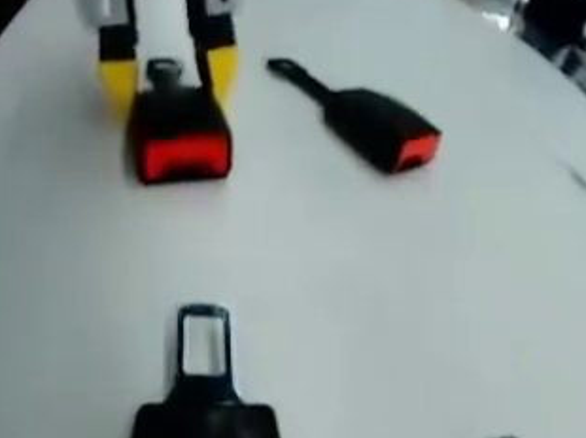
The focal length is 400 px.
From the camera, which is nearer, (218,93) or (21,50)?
(218,93)

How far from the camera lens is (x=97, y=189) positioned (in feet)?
0.637

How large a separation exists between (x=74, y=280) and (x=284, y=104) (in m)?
0.196

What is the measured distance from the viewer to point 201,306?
0.154 metres

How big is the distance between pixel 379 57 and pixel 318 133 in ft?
0.670

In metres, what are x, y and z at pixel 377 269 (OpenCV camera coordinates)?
(0.043, 0.024, 0.199)

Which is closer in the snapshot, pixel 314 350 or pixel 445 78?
pixel 314 350

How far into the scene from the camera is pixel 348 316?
17.5 cm

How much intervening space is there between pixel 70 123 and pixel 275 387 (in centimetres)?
21.0

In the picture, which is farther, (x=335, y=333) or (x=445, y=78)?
(x=445, y=78)

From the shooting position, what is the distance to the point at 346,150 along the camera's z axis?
26.4cm

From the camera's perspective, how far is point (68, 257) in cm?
16.2

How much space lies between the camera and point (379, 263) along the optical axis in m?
0.202

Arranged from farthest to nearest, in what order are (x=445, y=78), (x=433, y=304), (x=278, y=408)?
(x=445, y=78) → (x=433, y=304) → (x=278, y=408)

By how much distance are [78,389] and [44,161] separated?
0.477ft

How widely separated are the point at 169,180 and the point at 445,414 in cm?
17.7

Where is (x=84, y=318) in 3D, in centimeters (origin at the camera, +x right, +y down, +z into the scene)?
(-8.5, 3.9, 14.4)

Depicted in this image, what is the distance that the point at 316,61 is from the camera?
362 millimetres

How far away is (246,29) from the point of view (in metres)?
0.393

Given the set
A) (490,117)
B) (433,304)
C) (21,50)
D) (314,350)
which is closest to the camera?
(314,350)

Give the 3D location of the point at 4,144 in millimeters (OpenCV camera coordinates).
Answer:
(-181, -59, 209)

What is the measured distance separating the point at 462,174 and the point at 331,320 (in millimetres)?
178

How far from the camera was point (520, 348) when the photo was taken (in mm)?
190
